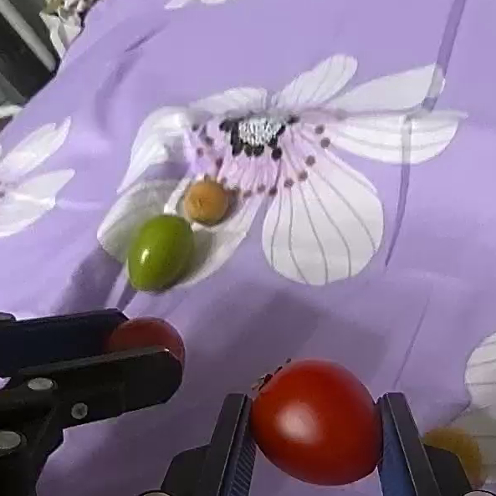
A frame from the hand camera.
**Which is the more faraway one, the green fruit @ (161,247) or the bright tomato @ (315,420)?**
The green fruit.

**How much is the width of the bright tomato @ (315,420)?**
About 0.028 metres.

